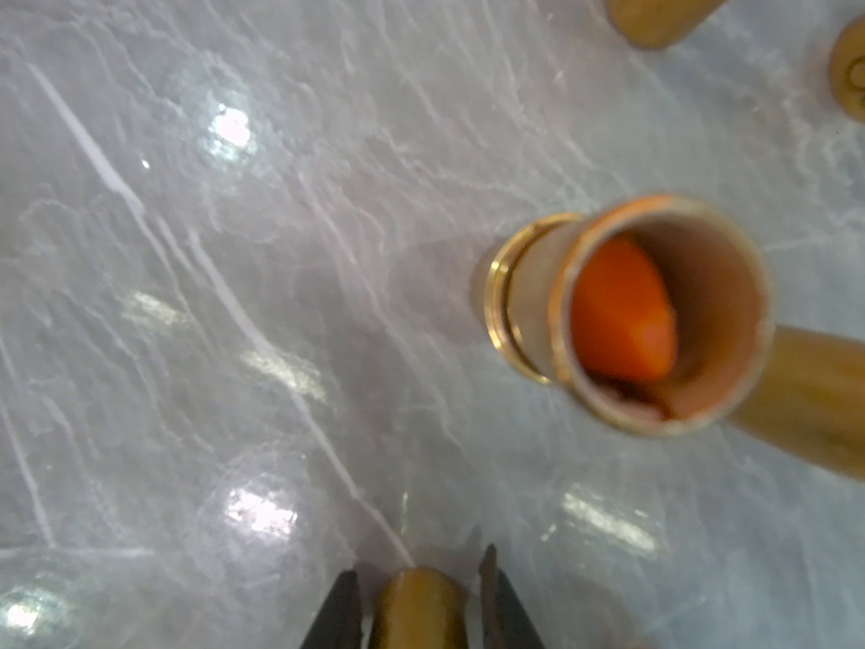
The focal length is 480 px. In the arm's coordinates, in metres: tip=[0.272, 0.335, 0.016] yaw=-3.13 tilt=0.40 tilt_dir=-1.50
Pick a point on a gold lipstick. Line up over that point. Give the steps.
Gold lipstick: at (416, 646)
Going straight down, the gripper lands at: (426, 597)
Error right in the picture ≈ -0.001 m
Error up in the picture ≈ 0.004 m
Picture right, in the arm's axes = (cos(yaw), sin(yaw)) = (cos(-3.13), sin(-3.13)) = (-1.000, -0.012)
Picture up, in the arm's axes = (-sin(yaw), cos(yaw)) = (0.012, -1.000)
Move = error right · picture right + error up · picture up = -0.001 · (-1.000, -0.012) + 0.004 · (0.012, -1.000) = (0.001, -0.004) m
Target = tip + move = (0.272, 0.335) + (0.001, -0.004) = (0.273, 0.331) m
Distance to move = √(0.001² + (-0.004)²) = 0.004 m
Lined up already (within 0.02 m)? 0.004 < 0.02, so yes
